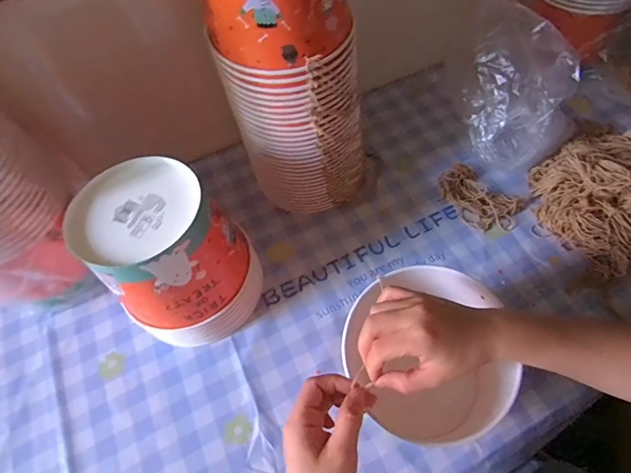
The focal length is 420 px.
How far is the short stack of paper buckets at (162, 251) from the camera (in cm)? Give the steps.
Edges: (97, 174), (238, 328)
Real span ~ 24.3 cm
Apparent span = sqrt((238 - 97)**2 + (328 - 174)**2) = 209 px
Depth = focal length * real span / apparent span = 420 * 24.3 / 209 = 48.8 cm
